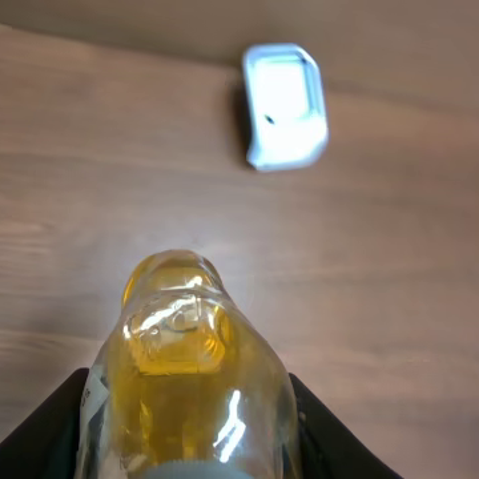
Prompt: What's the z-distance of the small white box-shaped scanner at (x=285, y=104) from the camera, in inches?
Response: 20.4 inches

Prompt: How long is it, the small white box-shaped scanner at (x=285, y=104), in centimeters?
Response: 15.2 centimeters

